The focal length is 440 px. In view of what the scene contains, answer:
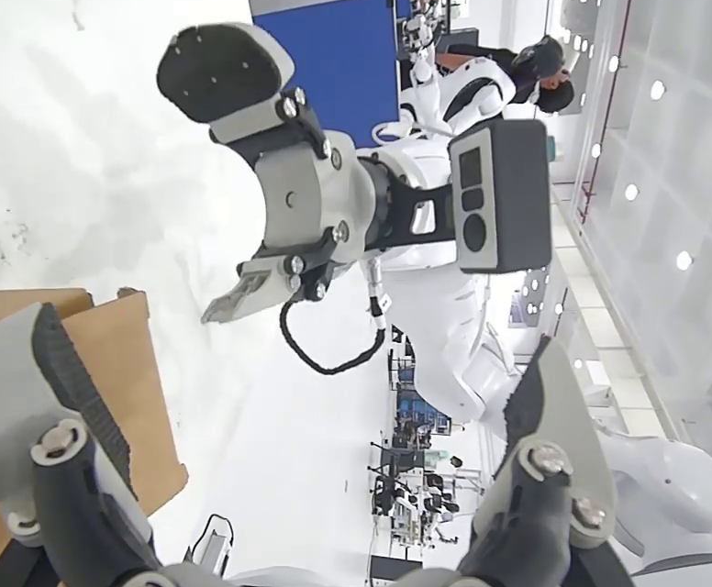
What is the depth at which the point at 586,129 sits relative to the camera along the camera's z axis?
710.2 cm

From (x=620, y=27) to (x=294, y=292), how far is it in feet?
27.243

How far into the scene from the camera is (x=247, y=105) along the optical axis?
0.201m

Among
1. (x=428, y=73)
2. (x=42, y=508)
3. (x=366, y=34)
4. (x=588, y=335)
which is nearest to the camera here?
(x=42, y=508)

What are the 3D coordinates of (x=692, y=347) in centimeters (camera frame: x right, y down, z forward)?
(434.0, 69.3, 594.8)

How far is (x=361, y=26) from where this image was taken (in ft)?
3.168

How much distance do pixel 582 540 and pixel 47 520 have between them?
9.0cm

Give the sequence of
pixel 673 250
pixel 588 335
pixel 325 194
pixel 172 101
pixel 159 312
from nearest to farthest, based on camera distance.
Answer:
pixel 172 101 < pixel 325 194 < pixel 159 312 < pixel 673 250 < pixel 588 335

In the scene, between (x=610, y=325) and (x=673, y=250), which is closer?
(x=673, y=250)

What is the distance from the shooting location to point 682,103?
19.215 feet

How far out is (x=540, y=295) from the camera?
6.985 m

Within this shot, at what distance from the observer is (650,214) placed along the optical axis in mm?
6497

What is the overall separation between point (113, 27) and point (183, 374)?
0.820 feet

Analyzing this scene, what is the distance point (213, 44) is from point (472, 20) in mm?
7811

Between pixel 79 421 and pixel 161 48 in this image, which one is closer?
pixel 79 421

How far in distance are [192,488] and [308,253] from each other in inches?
10.04

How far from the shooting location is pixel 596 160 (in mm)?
7265

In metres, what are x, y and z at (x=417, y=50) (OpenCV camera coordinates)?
(0.285, -1.142, 2.151)

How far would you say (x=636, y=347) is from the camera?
266.71 inches

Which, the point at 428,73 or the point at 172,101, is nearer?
the point at 172,101

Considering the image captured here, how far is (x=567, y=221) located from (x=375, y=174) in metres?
8.049

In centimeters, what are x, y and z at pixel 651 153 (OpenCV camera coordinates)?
(402.9, -190.7, 639.2)

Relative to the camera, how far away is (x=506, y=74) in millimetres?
2255
